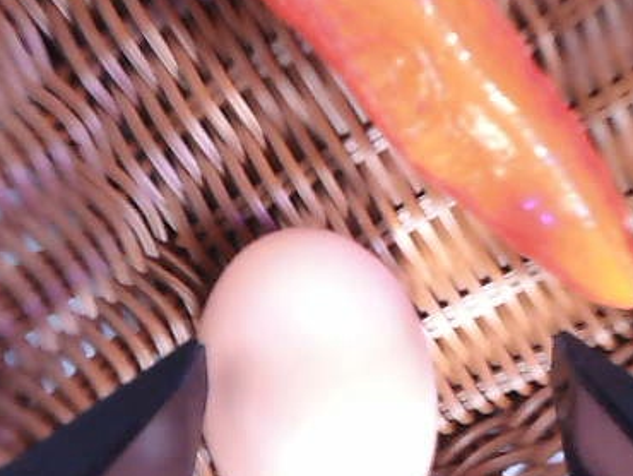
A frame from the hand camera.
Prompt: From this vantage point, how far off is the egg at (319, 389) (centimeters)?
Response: approximately 13.2cm

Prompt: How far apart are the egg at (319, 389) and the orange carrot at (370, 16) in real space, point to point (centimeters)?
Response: approximately 6.3cm

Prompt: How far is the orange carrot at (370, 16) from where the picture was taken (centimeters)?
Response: approximately 12.8cm

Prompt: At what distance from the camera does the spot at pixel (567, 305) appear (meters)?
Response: approximately 0.172m

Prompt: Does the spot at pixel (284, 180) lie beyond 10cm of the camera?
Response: yes

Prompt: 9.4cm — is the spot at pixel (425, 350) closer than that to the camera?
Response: no

